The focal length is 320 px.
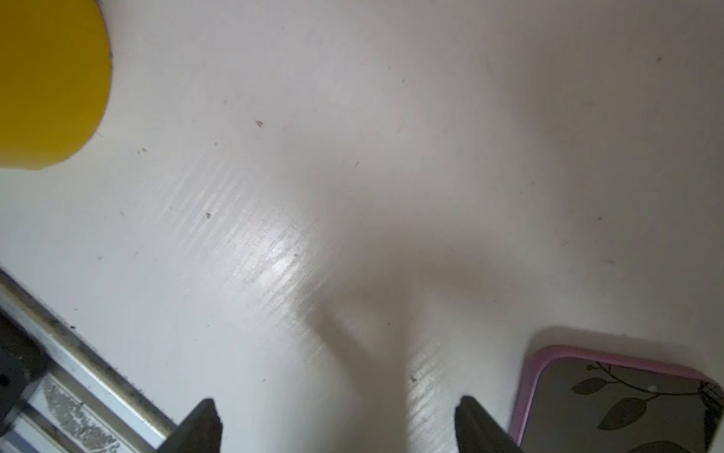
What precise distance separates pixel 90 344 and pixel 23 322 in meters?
0.033

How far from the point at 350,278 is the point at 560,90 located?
4.12 inches

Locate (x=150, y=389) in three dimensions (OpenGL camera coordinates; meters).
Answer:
(-0.104, -0.075, -0.144)

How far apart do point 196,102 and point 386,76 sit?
0.078m

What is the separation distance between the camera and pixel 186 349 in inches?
5.55

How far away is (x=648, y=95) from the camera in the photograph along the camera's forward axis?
129 millimetres

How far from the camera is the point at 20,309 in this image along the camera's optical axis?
0.137 m

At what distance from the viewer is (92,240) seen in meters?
0.134

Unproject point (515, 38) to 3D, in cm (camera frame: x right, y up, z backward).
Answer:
(5.6, 6.5, -12.6)

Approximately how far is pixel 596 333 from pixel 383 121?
12.0 centimetres

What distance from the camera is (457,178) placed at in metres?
0.132

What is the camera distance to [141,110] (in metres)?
0.127

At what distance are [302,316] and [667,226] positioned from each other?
0.149m

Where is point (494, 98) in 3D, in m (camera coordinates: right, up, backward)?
(0.050, 0.045, -0.129)

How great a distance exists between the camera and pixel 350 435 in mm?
147

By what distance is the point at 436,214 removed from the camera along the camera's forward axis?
134mm

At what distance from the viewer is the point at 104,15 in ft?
0.406

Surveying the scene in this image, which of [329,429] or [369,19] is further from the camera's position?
[329,429]

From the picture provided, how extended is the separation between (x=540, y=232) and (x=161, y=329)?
171mm
